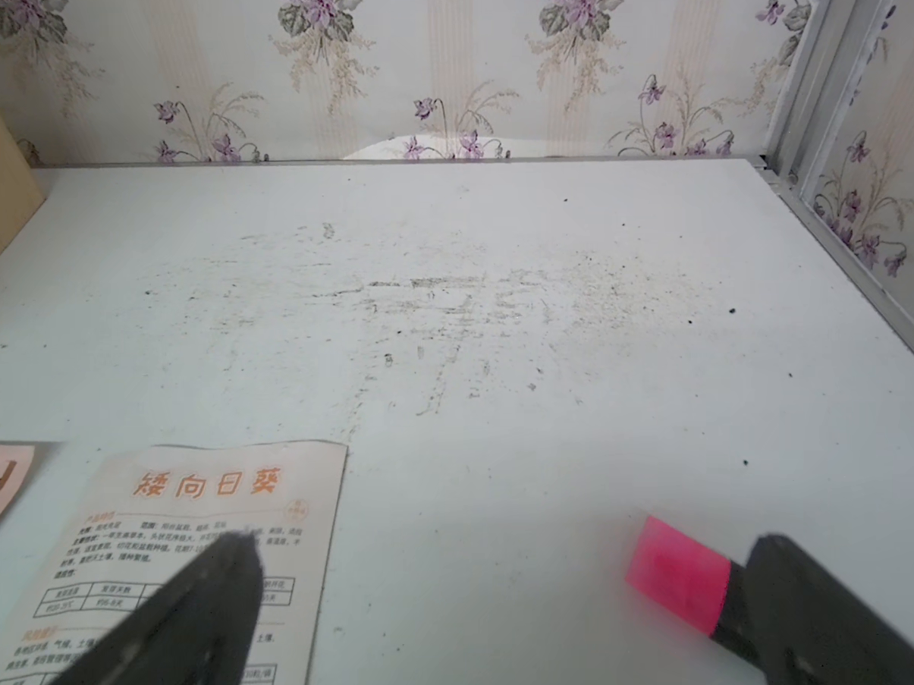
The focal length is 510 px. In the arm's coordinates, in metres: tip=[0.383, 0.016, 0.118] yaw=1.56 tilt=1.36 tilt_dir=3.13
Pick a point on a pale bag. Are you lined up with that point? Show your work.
Pale bag: pixel (216, 484)
Spot straight below the gripper: below the picture
Offset right in the picture ≈ -0.123 m
Offset up in the picture ≈ 0.079 m
Picture right, in the arm's axes = (cos(yaw), sin(yaw)) = (cos(1.56), sin(1.56)) = (0.011, 1.000)
Picture up, in the arm's axes = (-sin(yaw), cos(yaw)) = (-1.000, 0.011)
Move = offset right × picture right + offset up × picture up = -0.123 × (0.011, 1.000) + 0.079 × (-1.000, 0.011) = (-0.080, -0.122) m
New position = tip + move = (0.383, 0.016) + (-0.080, -0.122) = (0.303, -0.106) m
Distance to move = √((-0.080)² + (-0.122)²) = 0.146 m
Lined up (within 0.02 m)? 0.146 ≥ 0.02, so no
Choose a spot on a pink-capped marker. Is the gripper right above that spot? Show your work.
Pink-capped marker: pixel (677, 574)
Spot straight below the gripper: below the picture
Offset right in the picture ≈ 0.069 m
Offset up in the picture ≈ 0.042 m
Picture right, in the arm's axes = (cos(yaw), sin(yaw)) = (cos(1.56), sin(1.56)) = (0.011, 1.000)
Picture up, in the arm's axes = (-sin(yaw), cos(yaw)) = (-1.000, 0.011)
Move = offset right × picture right + offset up × picture up = 0.069 × (0.011, 1.000) + 0.042 × (-1.000, 0.011) = (-0.041, 0.069) m
New position = tip + move = (0.383, 0.016) + (-0.041, 0.069) = (0.342, 0.085) m
Distance to move = √((-0.041)² + 0.069²) = 0.080 m
Lined up (within 0.02 m)? 0.080 ≥ 0.02, so no
